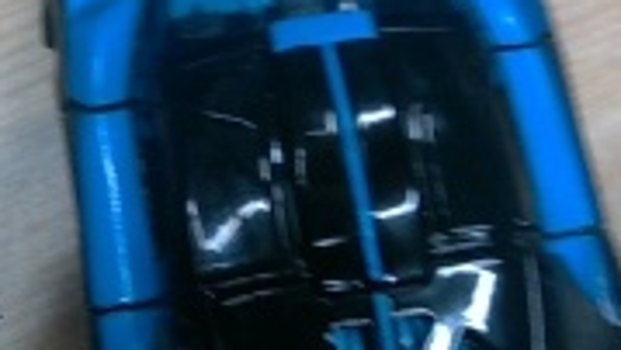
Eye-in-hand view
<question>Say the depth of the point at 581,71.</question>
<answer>123 mm</answer>
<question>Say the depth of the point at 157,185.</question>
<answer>79 mm</answer>
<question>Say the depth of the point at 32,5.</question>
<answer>120 mm</answer>
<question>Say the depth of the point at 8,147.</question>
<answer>113 mm</answer>
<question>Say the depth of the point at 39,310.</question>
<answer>107 mm</answer>
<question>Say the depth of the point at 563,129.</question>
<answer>83 mm</answer>
